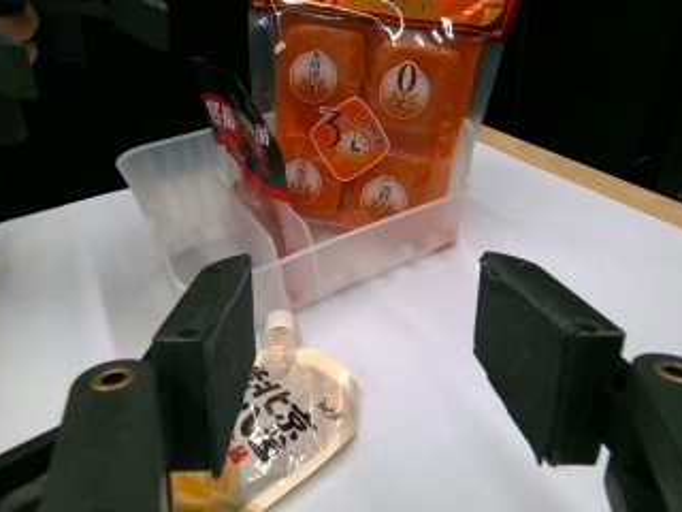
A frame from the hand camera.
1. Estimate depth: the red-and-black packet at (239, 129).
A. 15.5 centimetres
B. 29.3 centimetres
B
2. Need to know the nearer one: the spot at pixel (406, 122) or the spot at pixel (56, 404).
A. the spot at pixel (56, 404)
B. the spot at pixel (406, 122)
A
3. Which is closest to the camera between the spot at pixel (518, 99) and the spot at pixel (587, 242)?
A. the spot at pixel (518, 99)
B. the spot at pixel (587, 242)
B
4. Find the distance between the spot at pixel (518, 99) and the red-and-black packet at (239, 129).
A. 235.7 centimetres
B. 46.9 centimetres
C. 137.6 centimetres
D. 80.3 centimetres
C
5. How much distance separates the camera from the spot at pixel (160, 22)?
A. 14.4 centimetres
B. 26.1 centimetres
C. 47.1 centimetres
B
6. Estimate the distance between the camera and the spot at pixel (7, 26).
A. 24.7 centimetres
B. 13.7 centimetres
A
